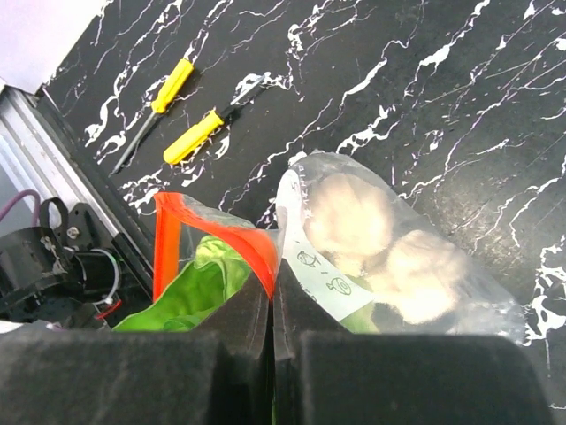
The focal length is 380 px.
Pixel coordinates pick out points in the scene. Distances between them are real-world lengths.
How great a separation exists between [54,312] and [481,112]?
44.1cm

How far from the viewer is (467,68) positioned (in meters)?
0.35

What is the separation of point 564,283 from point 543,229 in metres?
0.05

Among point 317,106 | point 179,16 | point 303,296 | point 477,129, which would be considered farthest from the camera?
point 179,16

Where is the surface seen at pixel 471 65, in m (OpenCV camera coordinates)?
(0.171, -0.133, 0.350)

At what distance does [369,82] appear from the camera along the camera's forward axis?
1.245 feet

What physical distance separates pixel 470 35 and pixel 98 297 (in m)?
0.47

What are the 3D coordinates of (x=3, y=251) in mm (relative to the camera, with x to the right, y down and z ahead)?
(-251, 35, 336)

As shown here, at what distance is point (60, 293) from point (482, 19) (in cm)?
46.3

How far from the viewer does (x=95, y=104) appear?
1.631 feet

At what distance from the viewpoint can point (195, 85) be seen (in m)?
0.45

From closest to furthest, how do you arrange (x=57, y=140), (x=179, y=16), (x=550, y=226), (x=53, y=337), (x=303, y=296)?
(x=53, y=337), (x=303, y=296), (x=550, y=226), (x=179, y=16), (x=57, y=140)

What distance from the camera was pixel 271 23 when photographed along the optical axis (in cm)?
42.0

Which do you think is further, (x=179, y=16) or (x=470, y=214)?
(x=179, y=16)

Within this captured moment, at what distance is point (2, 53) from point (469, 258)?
0.62 metres

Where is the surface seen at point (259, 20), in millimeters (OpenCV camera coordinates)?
(-26, -212, 425)

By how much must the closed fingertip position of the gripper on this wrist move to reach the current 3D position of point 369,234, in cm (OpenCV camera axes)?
(8.5, 0.0, 21.3)

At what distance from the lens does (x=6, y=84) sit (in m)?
0.54

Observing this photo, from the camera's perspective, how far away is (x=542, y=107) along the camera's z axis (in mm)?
329

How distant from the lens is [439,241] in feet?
1.13

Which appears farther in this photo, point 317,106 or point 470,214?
point 317,106

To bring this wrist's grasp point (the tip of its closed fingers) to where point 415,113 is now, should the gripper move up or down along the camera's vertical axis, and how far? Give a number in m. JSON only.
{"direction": "up", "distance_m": 0.113}

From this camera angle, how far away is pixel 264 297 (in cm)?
10.3

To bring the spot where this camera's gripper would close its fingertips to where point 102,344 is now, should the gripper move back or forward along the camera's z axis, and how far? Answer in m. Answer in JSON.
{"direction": "back", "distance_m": 0.116}

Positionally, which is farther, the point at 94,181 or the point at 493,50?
the point at 94,181

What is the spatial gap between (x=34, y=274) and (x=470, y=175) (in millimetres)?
397

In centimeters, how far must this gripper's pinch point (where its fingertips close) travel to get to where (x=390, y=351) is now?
11.7
